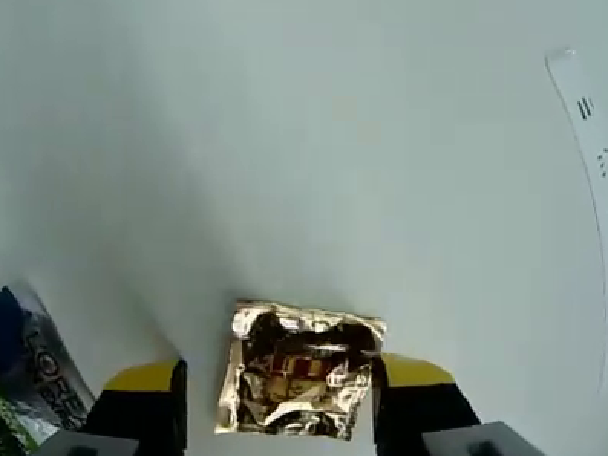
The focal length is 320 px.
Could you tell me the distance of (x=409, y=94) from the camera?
0.134 meters

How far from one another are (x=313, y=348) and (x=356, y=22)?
0.147m

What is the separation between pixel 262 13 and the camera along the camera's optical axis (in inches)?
4.83

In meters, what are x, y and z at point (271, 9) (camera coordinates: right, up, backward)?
(-0.013, 0.099, -0.123)

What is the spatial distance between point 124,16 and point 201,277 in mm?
130

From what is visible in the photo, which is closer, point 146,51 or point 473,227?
point 146,51

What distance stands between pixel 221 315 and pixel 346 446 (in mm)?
94

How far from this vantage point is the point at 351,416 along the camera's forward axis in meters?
0.128

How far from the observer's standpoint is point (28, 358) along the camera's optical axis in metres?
0.104

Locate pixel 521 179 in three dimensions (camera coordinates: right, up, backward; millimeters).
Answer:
(118, 25, -145)

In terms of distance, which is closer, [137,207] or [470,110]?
[137,207]

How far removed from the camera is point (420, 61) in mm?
134

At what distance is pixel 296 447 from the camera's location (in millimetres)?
132

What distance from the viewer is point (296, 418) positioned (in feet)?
0.401

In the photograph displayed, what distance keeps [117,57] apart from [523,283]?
0.767ft

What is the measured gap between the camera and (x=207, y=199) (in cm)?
12.3

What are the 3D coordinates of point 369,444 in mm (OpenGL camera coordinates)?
(36, -111, -138)

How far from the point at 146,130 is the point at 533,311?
22.1 centimetres

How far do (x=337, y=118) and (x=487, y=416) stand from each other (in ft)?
0.622

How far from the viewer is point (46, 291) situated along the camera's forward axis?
4.40 inches

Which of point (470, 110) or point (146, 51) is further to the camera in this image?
point (470, 110)
